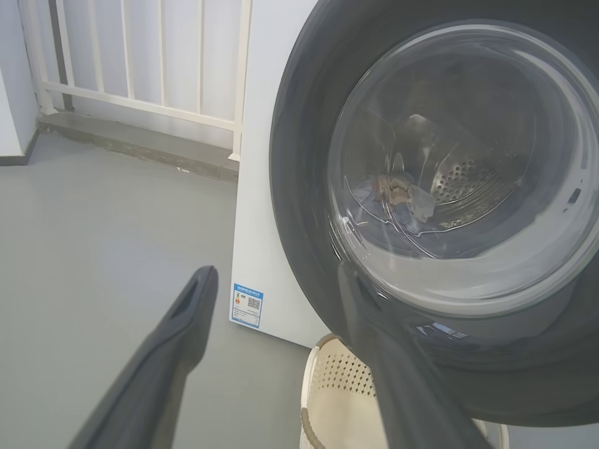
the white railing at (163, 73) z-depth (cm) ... 113.4
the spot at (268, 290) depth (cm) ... 60.3
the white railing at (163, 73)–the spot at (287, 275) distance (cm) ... 101.4
